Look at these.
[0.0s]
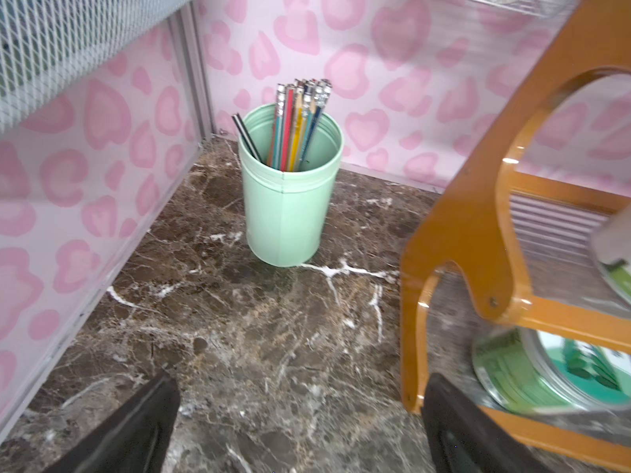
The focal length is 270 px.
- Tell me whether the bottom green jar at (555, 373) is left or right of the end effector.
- Right
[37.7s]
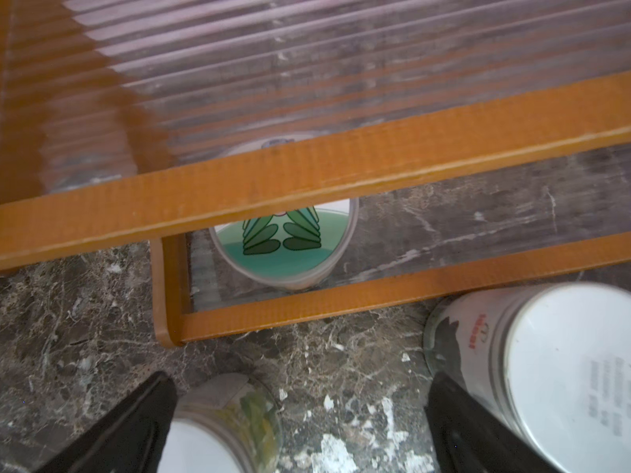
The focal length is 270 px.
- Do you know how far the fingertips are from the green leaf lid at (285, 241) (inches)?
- Roughly 2.5 in
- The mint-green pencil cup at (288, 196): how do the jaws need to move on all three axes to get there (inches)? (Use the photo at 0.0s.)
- 0.4 in to the left, 0.3 in up and 6.8 in forward
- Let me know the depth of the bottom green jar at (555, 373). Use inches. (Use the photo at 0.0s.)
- Roughly 8.2 in
